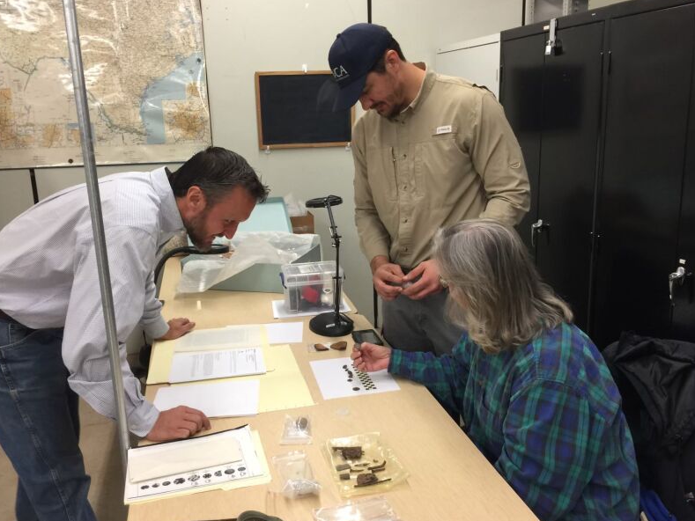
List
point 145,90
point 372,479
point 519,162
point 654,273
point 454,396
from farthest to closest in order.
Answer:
point 145,90, point 654,273, point 519,162, point 454,396, point 372,479

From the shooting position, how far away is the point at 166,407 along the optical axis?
1.45m

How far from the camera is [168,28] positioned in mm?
3226

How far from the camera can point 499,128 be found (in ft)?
5.94

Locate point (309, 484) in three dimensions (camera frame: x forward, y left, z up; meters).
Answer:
(1.11, 0.07, -0.41)

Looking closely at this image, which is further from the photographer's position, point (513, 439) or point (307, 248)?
point (307, 248)

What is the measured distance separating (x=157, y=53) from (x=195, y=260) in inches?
53.9

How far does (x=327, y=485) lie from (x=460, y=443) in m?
0.31

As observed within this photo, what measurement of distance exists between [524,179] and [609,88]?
75cm

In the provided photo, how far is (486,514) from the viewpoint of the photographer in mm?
1043

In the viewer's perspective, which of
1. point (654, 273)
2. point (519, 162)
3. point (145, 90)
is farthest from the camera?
point (145, 90)

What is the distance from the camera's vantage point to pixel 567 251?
2.62 m

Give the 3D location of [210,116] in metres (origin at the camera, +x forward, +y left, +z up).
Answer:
(3.38, 0.76, 0.79)

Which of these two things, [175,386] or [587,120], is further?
[587,120]

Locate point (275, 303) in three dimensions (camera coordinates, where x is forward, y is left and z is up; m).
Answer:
(2.24, 0.27, -0.16)

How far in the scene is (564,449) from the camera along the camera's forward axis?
1.11m

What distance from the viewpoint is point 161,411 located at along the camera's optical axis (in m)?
1.37

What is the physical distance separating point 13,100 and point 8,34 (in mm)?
320

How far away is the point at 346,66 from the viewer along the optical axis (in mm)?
1782

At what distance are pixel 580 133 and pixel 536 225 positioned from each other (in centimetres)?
50

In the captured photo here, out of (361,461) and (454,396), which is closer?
(361,461)

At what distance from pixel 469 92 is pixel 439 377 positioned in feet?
2.86

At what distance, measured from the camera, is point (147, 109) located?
3290mm
